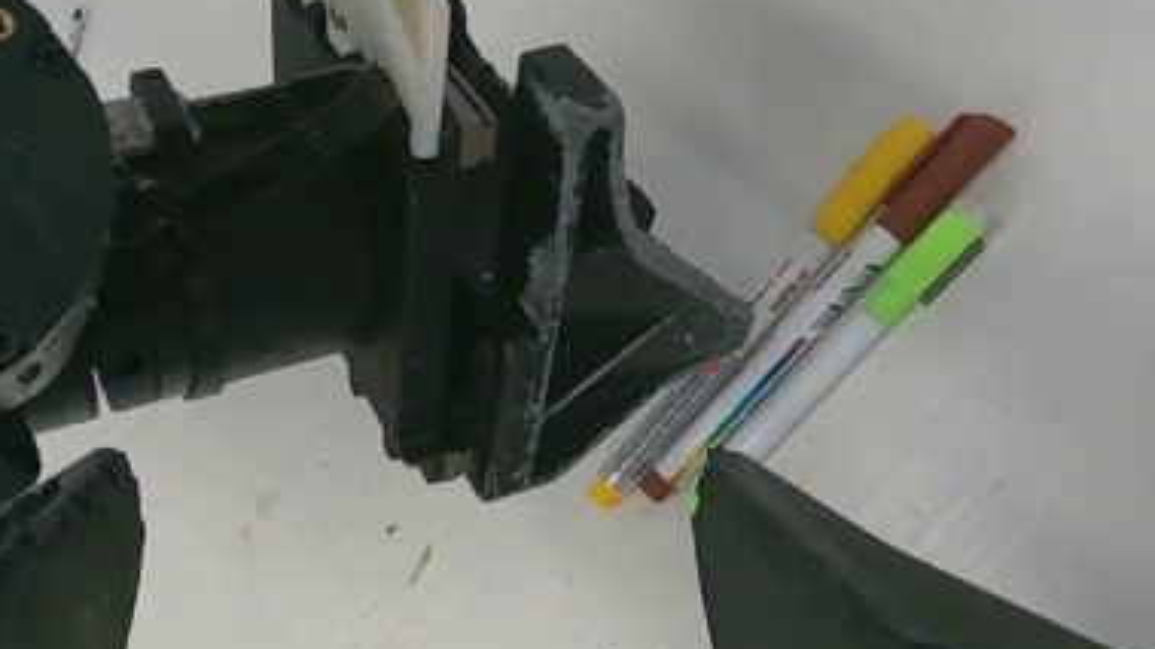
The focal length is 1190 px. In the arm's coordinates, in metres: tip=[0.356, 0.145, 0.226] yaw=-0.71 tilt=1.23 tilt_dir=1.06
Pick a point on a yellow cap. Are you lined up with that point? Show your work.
Yellow cap: pixel (876, 172)
Going straight down, the gripper lands at: (798, 591)
Gap right in the image ~ 0.033 m
Gap up in the image ~ 0.113 m
Image right, in the arm's axes = (cos(yaw), sin(yaw)) = (cos(-0.71), sin(-0.71)) = (0.758, -0.652)
Image up, in the arm's axes = (-sin(yaw), cos(yaw)) = (0.652, 0.758)
Move = gap right * image right + gap up * image up = 0.033 * (0.758, -0.652) + 0.113 * (0.652, 0.758) = (0.099, 0.064) m
New position = tip + move = (0.356, 0.145) + (0.099, 0.064) = (0.455, 0.209) m
Length of the move = sqrt(0.099**2 + 0.064**2) = 0.118 m
Lined up (within 0.02 m)? 0.118 >= 0.02, so no
